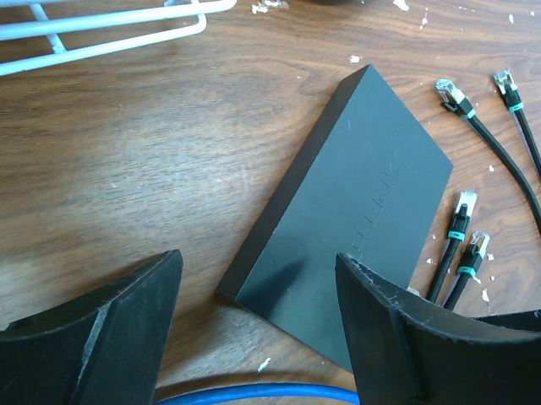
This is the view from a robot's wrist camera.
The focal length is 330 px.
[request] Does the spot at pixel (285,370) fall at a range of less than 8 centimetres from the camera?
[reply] no
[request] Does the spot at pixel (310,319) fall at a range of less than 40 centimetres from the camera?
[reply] yes
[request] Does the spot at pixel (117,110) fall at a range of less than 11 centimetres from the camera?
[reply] no
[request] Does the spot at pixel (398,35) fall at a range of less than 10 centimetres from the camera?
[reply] no
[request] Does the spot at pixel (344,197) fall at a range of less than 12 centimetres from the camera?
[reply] no
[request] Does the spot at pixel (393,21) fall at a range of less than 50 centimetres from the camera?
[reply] yes
